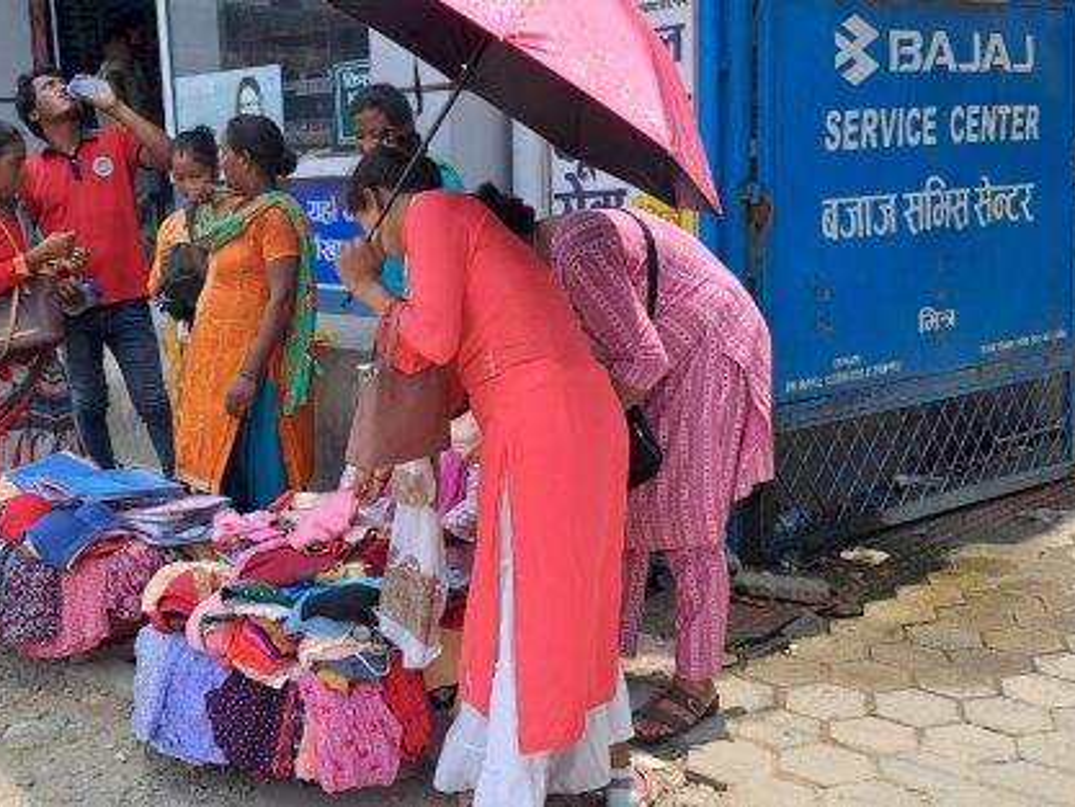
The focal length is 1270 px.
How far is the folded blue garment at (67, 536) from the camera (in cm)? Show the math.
Endpoints: (37, 554), (108, 504)
True size: about 24.2 cm
Size in pixels = sqrt((108 - 37)^2 + (554 - 504)^2) = 87 px
Depth = focal length * true size / size in pixels = 1270 * 24.2 / 87 = 353.3 cm
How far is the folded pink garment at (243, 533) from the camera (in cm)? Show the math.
Endpoints: (211, 530), (286, 533)
True size: about 21.1 cm
Size in pixels = sqrt((286 - 211)^2 + (533 - 530)^2) = 75 px
Depth = focal length * true size / size in pixels = 1270 * 21.1 / 75 = 357.3 cm
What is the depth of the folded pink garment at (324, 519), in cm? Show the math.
Endpoints: (288, 534), (357, 515)
True size: about 18.8 cm
Size in pixels = sqrt((357 - 288)^2 + (534 - 515)^2) = 72 px
Depth = focal length * true size / size in pixels = 1270 * 18.8 / 72 = 331.6 cm
